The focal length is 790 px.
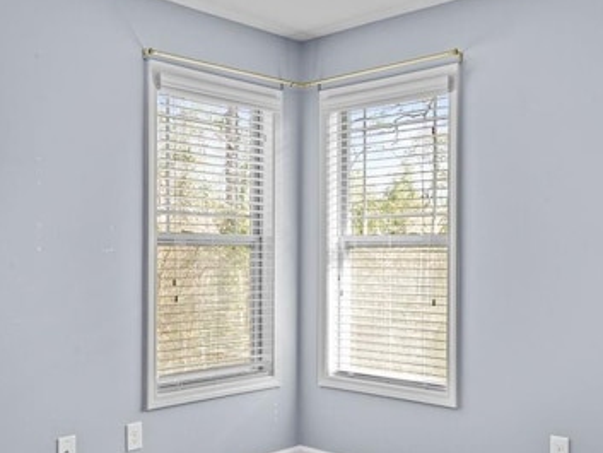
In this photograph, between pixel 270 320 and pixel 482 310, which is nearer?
pixel 482 310

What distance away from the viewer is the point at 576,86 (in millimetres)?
3283

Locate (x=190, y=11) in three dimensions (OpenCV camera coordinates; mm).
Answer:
(-531, -1027, 3846)

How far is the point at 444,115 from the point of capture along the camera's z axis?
148 inches

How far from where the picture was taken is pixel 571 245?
3.27 metres

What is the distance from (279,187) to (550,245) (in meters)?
1.51

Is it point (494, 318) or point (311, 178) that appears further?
point (311, 178)

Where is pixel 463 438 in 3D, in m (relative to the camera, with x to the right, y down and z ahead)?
(0.75, 0.98, 3.61)

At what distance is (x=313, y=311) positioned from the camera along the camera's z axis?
4.26 metres

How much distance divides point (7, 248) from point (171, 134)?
100cm

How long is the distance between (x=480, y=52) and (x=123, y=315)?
1.99 meters

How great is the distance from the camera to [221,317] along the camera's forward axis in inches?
158

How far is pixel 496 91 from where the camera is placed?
11.7 ft

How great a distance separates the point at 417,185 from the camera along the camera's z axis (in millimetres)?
3860

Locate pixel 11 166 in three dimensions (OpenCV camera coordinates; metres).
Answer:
(-1.14, -0.23, 3.13)

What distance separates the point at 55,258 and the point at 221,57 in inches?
53.4

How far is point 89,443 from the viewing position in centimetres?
337

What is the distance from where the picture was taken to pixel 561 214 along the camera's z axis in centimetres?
331

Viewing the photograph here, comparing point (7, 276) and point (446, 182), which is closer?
point (7, 276)

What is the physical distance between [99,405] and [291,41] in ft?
7.16

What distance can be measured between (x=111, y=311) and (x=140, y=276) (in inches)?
8.6
